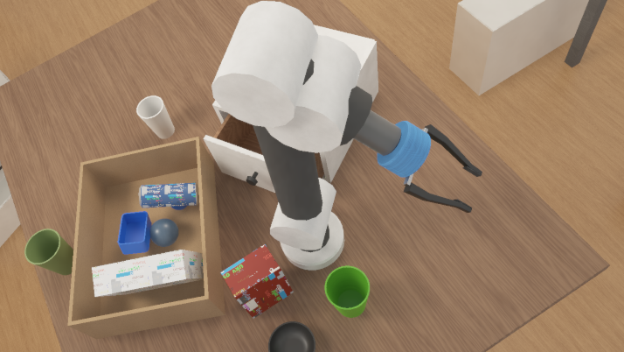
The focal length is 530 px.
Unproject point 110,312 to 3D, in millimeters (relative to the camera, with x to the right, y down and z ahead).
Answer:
(-460, 310, 1182)

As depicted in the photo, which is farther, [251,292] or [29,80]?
[29,80]

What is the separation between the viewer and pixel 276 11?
0.658 meters

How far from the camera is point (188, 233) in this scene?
1.256 meters

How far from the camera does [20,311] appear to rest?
2243 millimetres

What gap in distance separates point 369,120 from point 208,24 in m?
1.029

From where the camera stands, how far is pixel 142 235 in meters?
1.223

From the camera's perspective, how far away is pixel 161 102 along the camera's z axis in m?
1.352

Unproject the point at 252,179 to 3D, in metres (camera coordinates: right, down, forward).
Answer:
(-0.136, 0.007, 1.189)

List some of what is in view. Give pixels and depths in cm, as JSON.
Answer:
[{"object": "ball", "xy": [163, 232], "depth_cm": 119.6}, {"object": "box", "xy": [257, 281], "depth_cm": 101.2}, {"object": "cup", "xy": [348, 290], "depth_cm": 113.5}]

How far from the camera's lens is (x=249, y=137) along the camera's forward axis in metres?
1.355

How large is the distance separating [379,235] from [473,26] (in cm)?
136.1

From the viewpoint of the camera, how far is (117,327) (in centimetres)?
110.9

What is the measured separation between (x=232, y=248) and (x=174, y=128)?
0.405 metres

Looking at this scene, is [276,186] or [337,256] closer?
[276,186]

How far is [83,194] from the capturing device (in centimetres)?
122.3

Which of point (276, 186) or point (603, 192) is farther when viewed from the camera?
point (603, 192)

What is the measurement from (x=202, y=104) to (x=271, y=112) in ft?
2.717
